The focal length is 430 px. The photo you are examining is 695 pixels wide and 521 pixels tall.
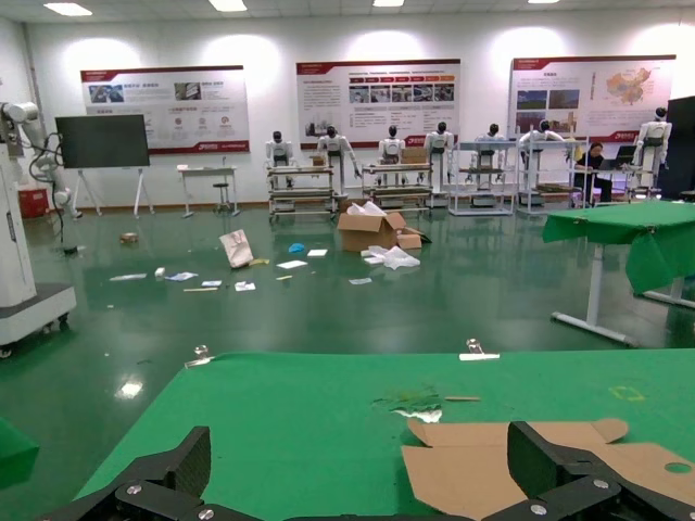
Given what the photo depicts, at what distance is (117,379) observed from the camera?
2136mm

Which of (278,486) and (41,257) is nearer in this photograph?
(278,486)

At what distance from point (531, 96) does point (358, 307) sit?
4.53 metres

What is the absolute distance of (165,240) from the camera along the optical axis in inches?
197.53

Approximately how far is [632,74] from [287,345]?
6014mm

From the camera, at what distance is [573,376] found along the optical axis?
697 millimetres

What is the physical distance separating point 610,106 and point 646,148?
108.0 centimetres

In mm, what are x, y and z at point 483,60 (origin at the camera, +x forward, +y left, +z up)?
(5802, -1909, 2719)

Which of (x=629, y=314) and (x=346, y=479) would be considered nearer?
(x=346, y=479)

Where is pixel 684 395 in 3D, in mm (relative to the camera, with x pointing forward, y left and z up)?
(633, -511, -206)

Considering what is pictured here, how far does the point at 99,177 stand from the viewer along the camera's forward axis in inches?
237.11

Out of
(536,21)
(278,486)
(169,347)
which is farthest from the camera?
(536,21)

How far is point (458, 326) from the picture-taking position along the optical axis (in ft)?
8.78

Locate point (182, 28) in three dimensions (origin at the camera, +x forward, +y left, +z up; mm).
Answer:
(5681, 2175, 3093)

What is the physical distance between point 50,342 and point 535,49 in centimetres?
633.2

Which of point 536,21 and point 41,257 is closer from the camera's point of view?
point 41,257

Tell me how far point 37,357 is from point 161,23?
5.08 metres

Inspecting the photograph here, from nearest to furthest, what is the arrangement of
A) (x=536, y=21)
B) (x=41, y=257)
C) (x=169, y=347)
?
(x=169, y=347) < (x=41, y=257) < (x=536, y=21)

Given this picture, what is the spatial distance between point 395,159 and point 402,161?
113 mm

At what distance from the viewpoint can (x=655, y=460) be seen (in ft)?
1.60

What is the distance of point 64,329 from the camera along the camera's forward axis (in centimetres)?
272.7

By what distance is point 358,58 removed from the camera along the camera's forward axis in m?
5.71

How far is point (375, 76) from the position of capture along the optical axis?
5.76 metres
